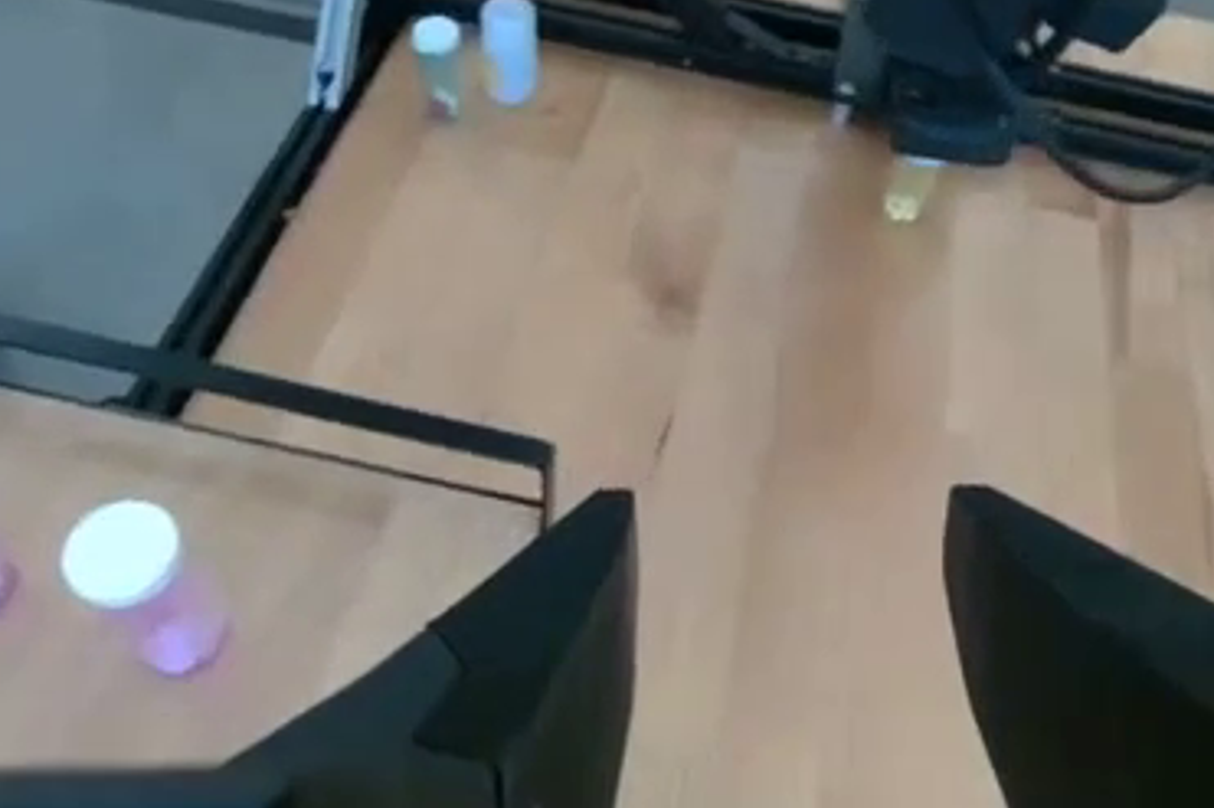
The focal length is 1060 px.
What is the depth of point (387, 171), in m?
0.634
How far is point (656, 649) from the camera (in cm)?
47.7
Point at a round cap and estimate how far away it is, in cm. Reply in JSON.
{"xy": [122, 554], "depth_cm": 26.1}
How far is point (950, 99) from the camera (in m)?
0.479
